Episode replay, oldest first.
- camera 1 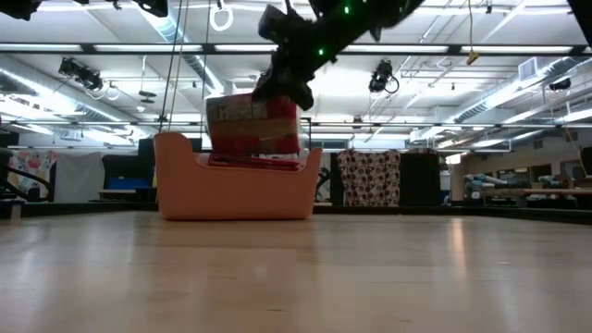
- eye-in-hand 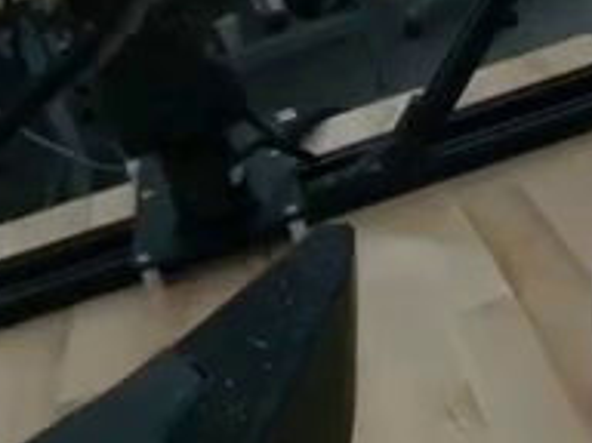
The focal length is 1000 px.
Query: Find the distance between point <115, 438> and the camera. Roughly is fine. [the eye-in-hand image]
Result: ~65 millimetres.
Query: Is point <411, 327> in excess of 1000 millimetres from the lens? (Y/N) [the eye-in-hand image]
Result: N.
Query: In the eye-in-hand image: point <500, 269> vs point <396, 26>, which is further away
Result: Point <396, 26>.
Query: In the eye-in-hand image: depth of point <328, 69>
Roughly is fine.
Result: ~3290 millimetres.
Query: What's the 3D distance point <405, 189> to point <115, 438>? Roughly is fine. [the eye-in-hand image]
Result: ~673 millimetres.
